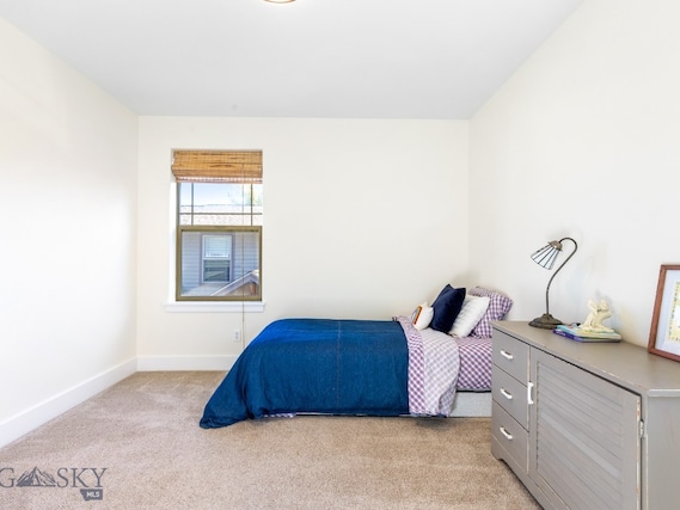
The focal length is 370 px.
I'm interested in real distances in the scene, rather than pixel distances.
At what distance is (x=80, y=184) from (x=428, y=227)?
9.91ft

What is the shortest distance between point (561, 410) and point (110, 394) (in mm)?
3188

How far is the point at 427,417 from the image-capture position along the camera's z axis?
8.52 feet

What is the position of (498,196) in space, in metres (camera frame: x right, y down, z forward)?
(1.31, -0.48, 3.06)

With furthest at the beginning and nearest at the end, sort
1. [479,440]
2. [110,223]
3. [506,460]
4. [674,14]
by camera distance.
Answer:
[110,223], [479,440], [506,460], [674,14]

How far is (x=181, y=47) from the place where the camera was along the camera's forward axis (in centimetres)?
248

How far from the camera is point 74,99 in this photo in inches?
112

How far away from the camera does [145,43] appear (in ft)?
8.03

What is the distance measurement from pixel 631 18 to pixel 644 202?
33.1 inches

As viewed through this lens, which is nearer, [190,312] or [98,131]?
[98,131]

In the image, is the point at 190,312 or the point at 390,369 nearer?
the point at 390,369

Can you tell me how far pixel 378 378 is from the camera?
2.52 m

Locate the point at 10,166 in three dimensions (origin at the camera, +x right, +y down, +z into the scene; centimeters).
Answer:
(-197, -53, 225)

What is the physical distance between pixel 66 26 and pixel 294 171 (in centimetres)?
197

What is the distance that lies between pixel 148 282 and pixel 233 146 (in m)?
1.59

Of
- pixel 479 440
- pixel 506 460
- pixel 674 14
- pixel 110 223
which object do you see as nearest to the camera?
pixel 674 14

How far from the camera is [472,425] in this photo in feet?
8.13

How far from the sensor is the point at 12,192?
89.2 inches

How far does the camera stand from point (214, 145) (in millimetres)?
3742

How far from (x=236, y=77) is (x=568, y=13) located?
2.24 m

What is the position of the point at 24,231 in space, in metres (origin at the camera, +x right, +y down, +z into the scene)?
(-1.96, -0.15, 2.35)

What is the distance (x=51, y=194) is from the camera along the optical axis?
2.58 metres

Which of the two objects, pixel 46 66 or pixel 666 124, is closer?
pixel 666 124
